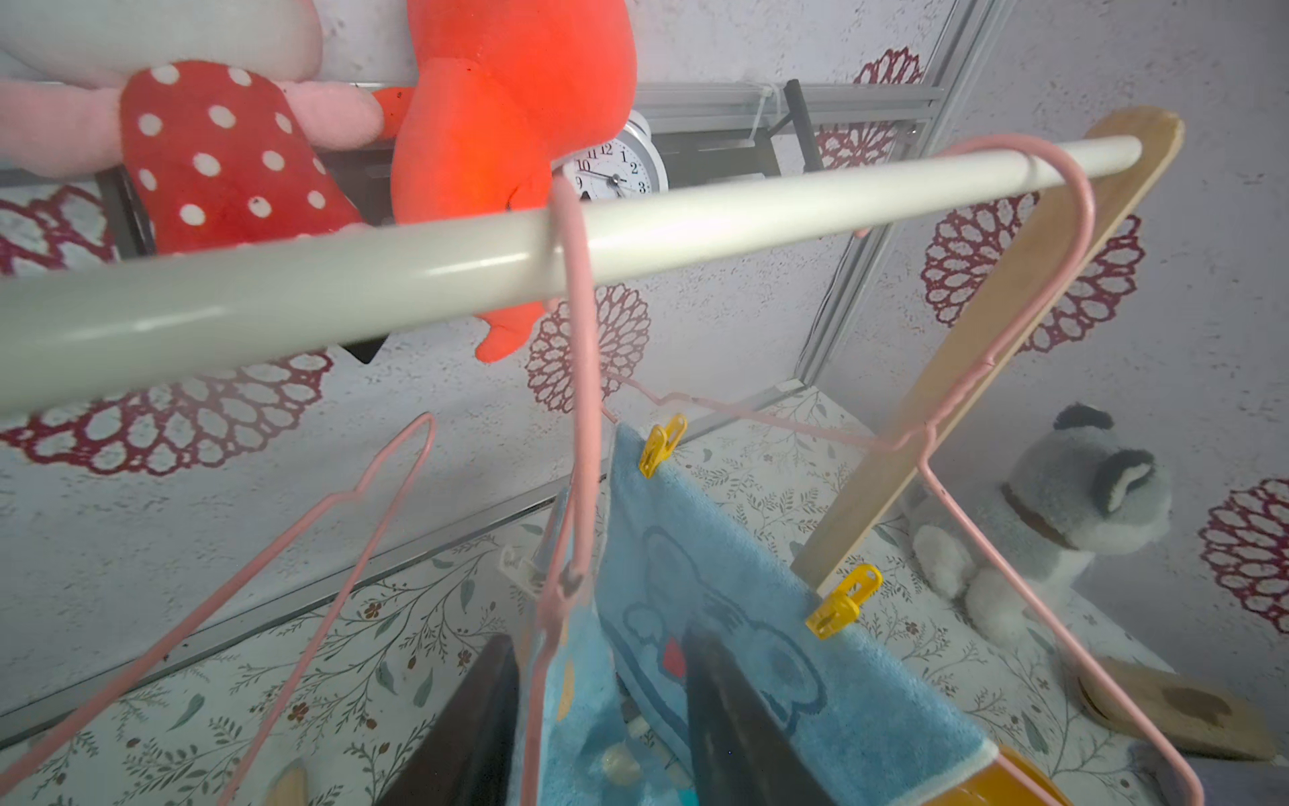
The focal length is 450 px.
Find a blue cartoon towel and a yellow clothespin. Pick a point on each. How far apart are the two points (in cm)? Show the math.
Blue cartoon towel: pixel (888, 745), depth: about 23.0 cm
Yellow clothespin: pixel (839, 611), depth: about 22.9 cm
Difference across the image: about 7.0 cm
Depth difference = 23.0 - 22.9 = 0.1 cm
Straight-line distance = sqrt(difference across the image^2 + depth difference^2) = sqrt(7.0^2 + 0.1^2) = 7.0 cm
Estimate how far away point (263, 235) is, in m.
0.197
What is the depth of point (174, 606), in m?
0.410
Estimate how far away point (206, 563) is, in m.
0.403
